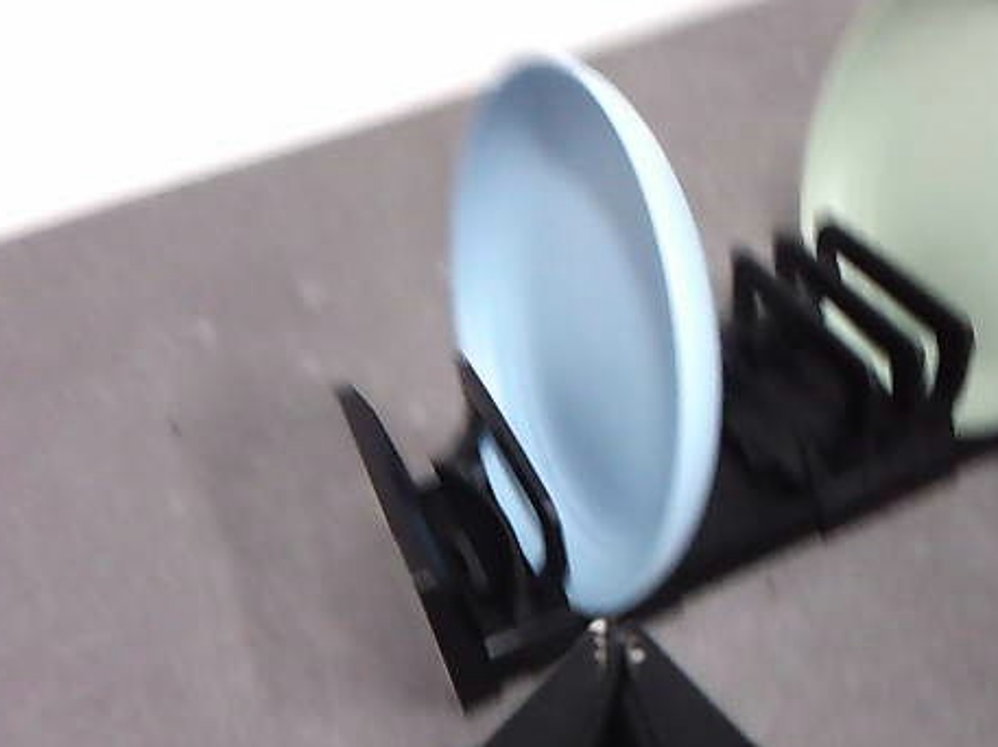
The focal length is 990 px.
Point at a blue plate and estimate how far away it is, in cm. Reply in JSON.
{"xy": [584, 330], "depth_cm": 40.0}
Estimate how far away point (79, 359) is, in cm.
58.6
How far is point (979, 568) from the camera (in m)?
0.406
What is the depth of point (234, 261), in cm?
64.2
